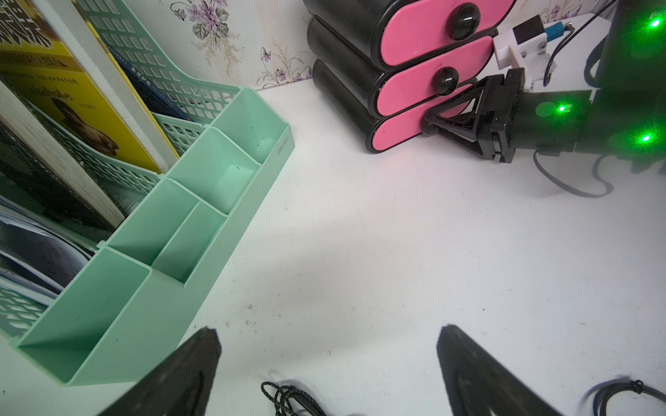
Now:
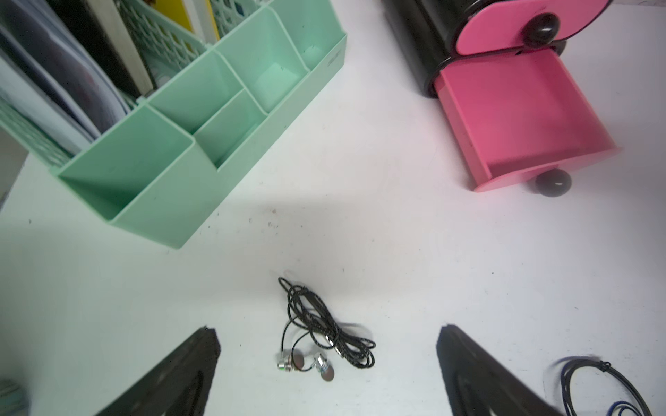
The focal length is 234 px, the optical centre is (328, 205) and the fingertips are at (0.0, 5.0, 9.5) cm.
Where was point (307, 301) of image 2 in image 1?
[297, 403]
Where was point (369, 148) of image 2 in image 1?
[331, 215]
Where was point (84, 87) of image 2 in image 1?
[43, 252]
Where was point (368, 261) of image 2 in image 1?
[354, 334]
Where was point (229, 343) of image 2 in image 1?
out of view
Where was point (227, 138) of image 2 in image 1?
[194, 247]
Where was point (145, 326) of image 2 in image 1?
out of view
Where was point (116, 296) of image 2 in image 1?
out of view
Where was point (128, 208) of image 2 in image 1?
[90, 356]
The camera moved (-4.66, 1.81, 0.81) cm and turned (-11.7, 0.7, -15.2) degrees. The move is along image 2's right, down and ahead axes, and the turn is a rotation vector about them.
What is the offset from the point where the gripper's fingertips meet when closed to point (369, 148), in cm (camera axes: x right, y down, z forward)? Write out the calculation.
Same point in image 1: (331, 215)
Lens distortion: small
Without the rotation = (331, 215) rotated by (11.7, -0.7, 15.2) degrees = (332, 168)
Disparity in x = 332 - 369 = -37 px
Pixels from centre = 332 - 328 = 4 px
Depth = (focal length * move right - pixels from centre * move ahead) / disparity = (234 * (-4.66) - 4 * 0.81) / (-37) = (-1090.44 - 3.24) / (-37) = -1093.68 / (-37) = 29.6 cm
Right of the camera ≈ 5.1 cm
Down from the camera ≈ -6.7 cm
From the fingertips = (right, down, depth) - fingertips = (5.1, -6.7, 29.6) - (0.0, 5.0, 9.5) = (5.1, -11.7, 20.1) cm
Between the fingers? no
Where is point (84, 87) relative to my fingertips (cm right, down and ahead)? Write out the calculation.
Same point in image 1: (43, 252)
Lens distortion: small
Without the rotation = (43, 252) rotated by (11.7, -0.7, 15.2) degrees = (36, 126)
Disparity in x = 36 - 84 = -48 px
Pixels from centre = 36 - 328 = -292 px
Depth = (focal length * move right - pixels from centre * move ahead) / disparity = (234 * (-4.66) - (-292) * 0.81) / (-48) = (-1090.44 - (-236.52)) / (-48) = -853.92 / (-48) = 17.8 cm
Right of the camera ≈ -18.7 cm
Down from the camera ≈ -8.5 cm
From the fingertips = (right, down, depth) - fingertips = (-18.7, -8.5, 17.8) - (0.0, 5.0, 9.5) = (-18.7, -13.5, 8.3) cm
Between the fingers? no
